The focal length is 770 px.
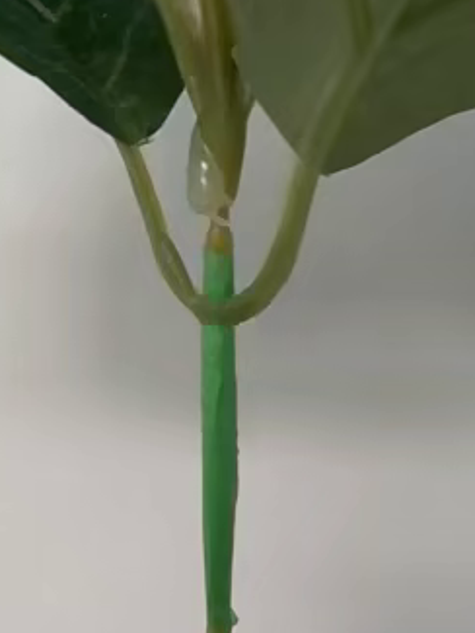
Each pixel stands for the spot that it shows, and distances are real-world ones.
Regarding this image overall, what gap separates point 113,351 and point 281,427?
0.05 m

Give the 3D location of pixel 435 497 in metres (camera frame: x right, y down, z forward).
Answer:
(0.050, 0.046, 0.194)

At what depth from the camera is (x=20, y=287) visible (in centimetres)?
20.4

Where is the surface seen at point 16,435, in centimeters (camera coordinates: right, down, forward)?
(-6.1, 3.3, 20.7)

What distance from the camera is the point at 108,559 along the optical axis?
0.21m

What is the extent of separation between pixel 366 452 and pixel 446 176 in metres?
0.07

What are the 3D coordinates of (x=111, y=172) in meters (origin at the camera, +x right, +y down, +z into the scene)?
(-0.033, -0.037, 0.199)

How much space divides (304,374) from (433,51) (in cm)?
13.0

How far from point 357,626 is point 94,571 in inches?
2.85

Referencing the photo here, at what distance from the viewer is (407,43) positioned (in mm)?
70

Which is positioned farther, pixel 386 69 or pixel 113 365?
pixel 113 365

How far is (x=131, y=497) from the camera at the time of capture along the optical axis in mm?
204

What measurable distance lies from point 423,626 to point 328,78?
0.545 feet

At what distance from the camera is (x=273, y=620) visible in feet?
0.66

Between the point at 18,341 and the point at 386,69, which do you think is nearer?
the point at 386,69

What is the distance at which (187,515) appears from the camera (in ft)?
0.66

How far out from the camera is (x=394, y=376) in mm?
193

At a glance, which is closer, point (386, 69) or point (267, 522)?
point (386, 69)

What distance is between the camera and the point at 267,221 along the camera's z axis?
0.20 m

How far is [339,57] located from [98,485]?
0.520 feet

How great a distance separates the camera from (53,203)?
0.20 meters
